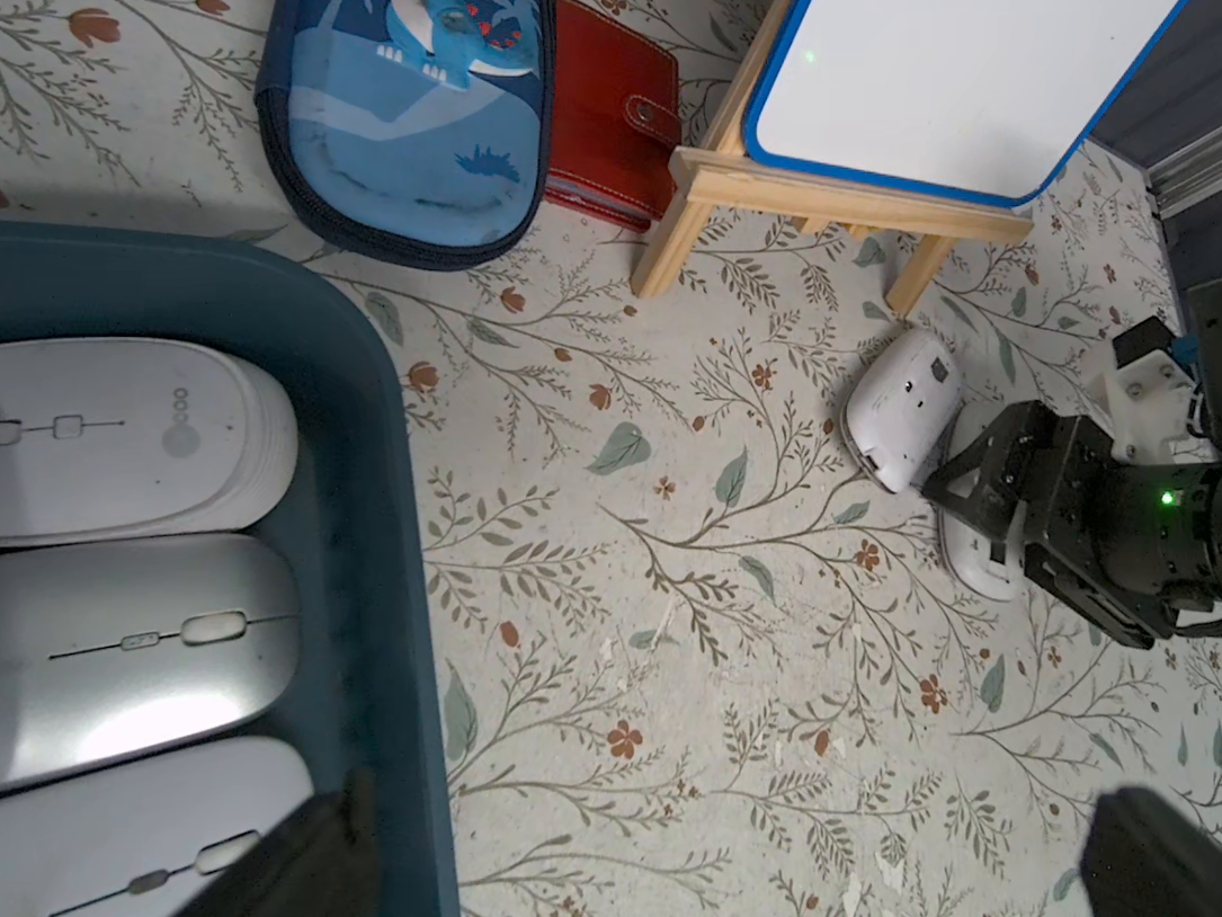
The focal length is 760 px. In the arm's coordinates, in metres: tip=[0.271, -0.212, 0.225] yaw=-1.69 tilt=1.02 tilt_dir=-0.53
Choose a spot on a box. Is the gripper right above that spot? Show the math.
Box: pixel (387, 426)
Where the gripper would land: (430, 797)
Gap right in the image ≈ -0.029 m
Gap up in the image ≈ 0.096 m
Image right, in the arm's axes = (cos(yaw), sin(yaw)) = (cos(-1.69), sin(-1.69)) = (-0.119, -0.993)
Image up, in the arm's axes = (-sin(yaw), cos(yaw)) = (0.993, -0.119)
Move = gap right * image right + gap up * image up = -0.029 * (-0.119, -0.993) + 0.096 * (0.993, -0.119) = (0.099, 0.017) m
New position = tip + move = (0.271, -0.212) + (0.099, 0.017) = (0.370, -0.195) m
Length of the move = sqrt(0.099^2 + 0.017^2) = 0.100 m
Lined up (within 0.02 m)? 0.100 >= 0.02, so no
